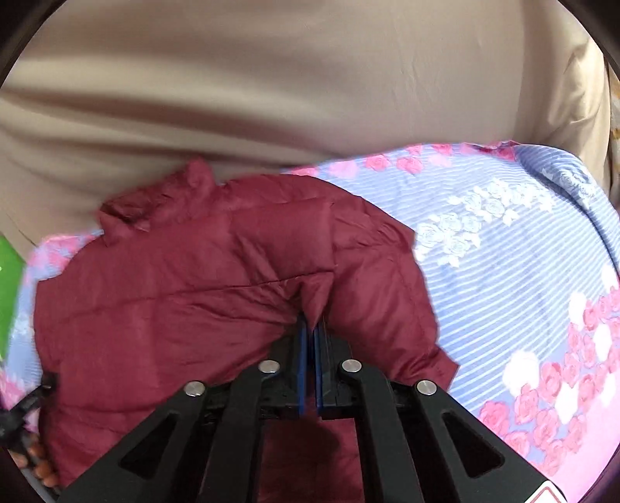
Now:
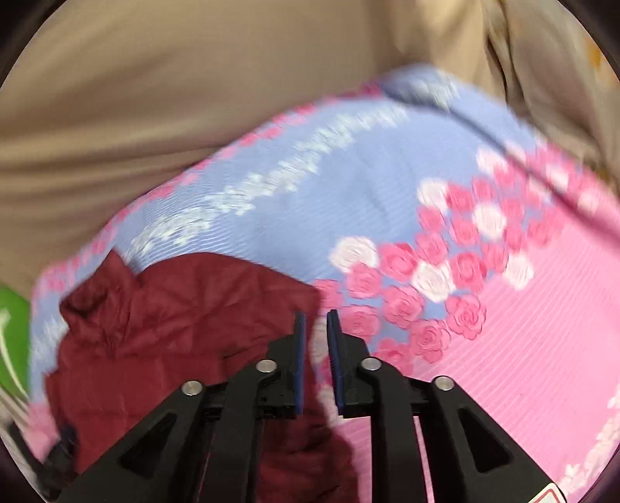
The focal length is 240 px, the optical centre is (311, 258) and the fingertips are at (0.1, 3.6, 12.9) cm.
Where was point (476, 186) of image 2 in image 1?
[600, 307]
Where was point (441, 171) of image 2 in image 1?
[583, 284]
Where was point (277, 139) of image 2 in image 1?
[418, 176]
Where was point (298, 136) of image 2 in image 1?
[446, 183]
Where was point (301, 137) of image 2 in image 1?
[451, 187]
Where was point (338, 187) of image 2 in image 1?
[509, 273]
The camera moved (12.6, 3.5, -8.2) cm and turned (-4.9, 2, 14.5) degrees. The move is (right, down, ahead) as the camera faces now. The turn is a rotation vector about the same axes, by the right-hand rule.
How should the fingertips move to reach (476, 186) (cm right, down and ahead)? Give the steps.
Match in image 1: (600, 307)
Lens distortion: too large to triangulate
Depth ≈ 18.5 cm
Right of the camera ≈ 16.1 cm
Down from the camera ≈ -7.0 cm
Offset = (right, down, depth) - fingertips = (16.1, -7.0, 18.5) - (0.1, 3.6, 12.9) = (16.0, -10.6, 5.6) cm
Between the fingers? no
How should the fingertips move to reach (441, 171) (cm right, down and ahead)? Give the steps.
Match in image 1: (583, 284)
Lens distortion: too large to triangulate
Depth ≈ 20.1 cm
Right of the camera ≈ 12.9 cm
Down from the camera ≈ -8.6 cm
Offset = (right, down, depth) - fingertips = (12.9, -8.6, 20.1) - (0.1, 3.6, 12.9) = (12.8, -12.2, 7.2) cm
Between the fingers? no
